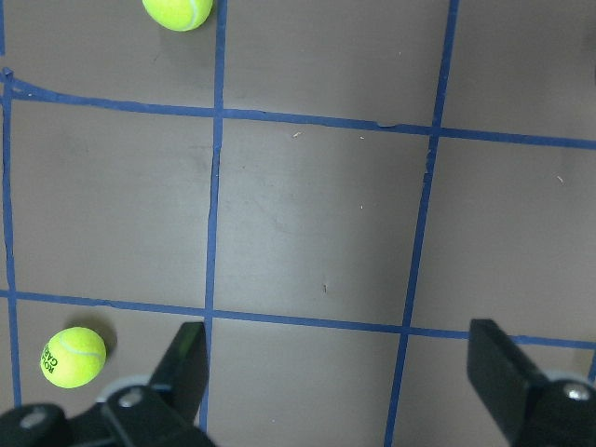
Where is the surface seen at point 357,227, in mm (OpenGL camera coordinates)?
(59, -7, -502)

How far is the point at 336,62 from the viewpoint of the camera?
0.464 meters

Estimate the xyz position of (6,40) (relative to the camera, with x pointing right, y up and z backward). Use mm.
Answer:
(-320, 194, -463)

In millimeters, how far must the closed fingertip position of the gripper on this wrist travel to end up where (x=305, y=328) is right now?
382

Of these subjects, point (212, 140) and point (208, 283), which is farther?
point (208, 283)

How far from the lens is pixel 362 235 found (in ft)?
1.653

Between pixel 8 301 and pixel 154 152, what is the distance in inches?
10.28

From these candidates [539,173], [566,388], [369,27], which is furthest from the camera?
[539,173]

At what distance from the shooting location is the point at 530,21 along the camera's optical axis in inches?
17.84

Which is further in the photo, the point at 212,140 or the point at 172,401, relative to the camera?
the point at 212,140

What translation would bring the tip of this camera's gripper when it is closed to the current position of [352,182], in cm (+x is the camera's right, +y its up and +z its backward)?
(4.1, 8.4, -33.2)

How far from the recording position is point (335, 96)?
471 millimetres

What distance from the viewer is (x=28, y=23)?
459 mm

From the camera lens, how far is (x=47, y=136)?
48.4 cm

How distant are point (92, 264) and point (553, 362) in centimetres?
57.2

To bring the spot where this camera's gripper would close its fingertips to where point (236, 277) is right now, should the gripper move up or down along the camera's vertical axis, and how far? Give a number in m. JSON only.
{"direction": "down", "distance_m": 0.028}

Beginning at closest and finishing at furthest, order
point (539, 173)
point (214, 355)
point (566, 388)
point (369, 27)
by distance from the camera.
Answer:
point (566, 388), point (369, 27), point (539, 173), point (214, 355)

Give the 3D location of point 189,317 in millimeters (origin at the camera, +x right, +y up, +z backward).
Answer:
(-141, -115, -528)

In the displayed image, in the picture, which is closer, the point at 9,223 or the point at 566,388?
the point at 566,388

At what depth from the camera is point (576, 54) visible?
459 mm

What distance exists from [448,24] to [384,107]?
0.347ft

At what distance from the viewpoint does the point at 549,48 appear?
459mm

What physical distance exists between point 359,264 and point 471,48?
263mm

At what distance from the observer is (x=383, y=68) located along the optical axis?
18.30 inches

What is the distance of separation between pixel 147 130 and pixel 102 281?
0.620ft

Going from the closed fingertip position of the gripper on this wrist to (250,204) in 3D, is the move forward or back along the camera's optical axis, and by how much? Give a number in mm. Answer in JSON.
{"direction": "forward", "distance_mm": 339}

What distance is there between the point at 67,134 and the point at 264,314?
0.302 m
